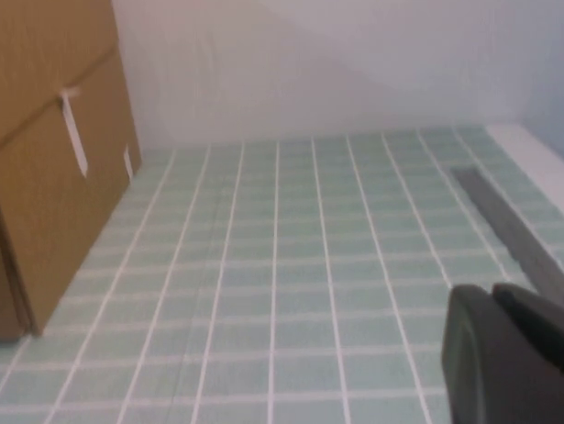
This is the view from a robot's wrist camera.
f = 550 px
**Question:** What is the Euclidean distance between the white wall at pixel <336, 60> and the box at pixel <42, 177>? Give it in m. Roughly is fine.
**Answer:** ~0.45 meters

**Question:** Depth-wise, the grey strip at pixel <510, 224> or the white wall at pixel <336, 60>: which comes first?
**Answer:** The grey strip is the nearer one.

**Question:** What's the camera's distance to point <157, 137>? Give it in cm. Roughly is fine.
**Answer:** 81 centimeters.

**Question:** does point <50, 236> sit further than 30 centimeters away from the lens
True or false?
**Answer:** true

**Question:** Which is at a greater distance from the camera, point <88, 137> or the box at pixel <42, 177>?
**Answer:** Point <88, 137> is deeper.

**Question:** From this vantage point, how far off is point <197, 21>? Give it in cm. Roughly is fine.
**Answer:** About 75 centimeters from the camera.

